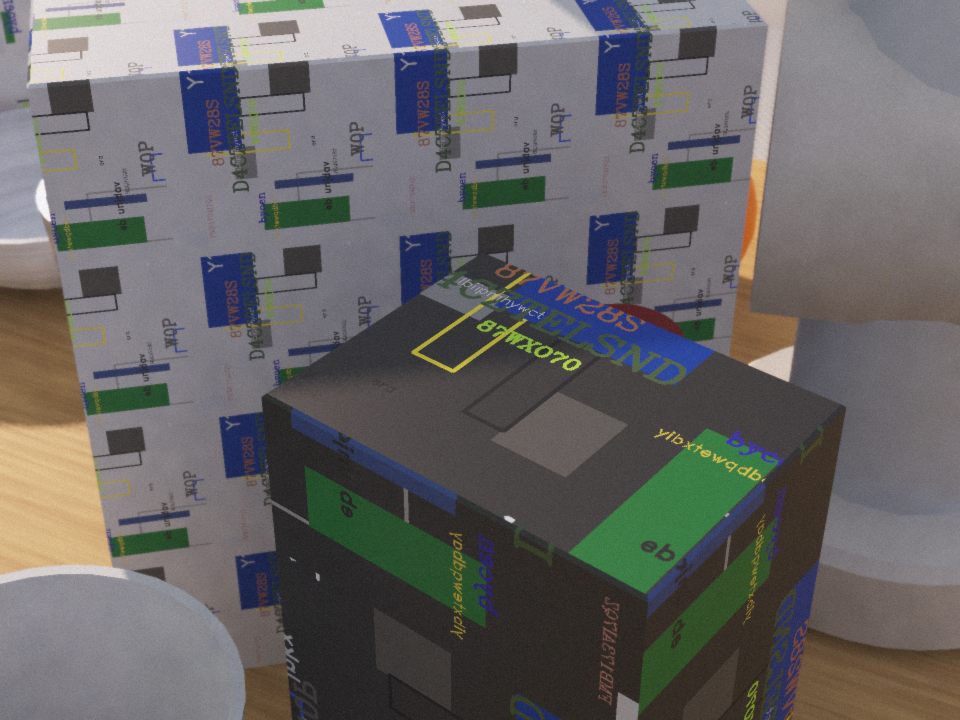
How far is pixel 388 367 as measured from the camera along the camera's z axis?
319mm

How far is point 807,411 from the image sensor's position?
12.10 inches

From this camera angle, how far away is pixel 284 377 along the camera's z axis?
1.362ft

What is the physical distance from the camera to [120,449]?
0.417m

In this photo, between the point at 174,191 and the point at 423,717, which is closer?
the point at 423,717

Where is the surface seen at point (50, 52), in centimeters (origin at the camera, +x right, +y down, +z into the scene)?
(-10.1, -7.2, 36.9)

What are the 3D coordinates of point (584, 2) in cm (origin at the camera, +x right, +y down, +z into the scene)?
(2.6, -9.0, 39.5)

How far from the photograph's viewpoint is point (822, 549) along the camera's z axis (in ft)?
1.541

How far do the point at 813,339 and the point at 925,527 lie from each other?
0.219 ft

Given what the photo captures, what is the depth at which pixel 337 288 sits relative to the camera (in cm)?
40.3

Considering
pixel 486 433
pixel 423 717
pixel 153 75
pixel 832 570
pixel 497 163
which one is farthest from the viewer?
pixel 832 570

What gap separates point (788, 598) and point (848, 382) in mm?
152

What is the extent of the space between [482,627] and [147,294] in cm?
14.2

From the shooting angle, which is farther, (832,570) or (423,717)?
(832,570)

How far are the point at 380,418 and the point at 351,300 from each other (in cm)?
10.5

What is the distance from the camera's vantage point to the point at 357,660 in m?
0.335

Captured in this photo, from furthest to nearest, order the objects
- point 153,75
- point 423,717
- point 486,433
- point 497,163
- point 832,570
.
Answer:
point 832,570 > point 497,163 > point 153,75 > point 423,717 > point 486,433

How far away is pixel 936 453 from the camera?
1.531 ft

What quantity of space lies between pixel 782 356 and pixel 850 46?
0.512ft

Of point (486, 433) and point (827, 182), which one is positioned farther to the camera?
point (827, 182)

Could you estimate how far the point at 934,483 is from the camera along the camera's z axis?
0.474m

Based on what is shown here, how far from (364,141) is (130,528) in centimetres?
13.2

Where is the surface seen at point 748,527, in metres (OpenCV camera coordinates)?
(0.050, 0.031, 0.291)
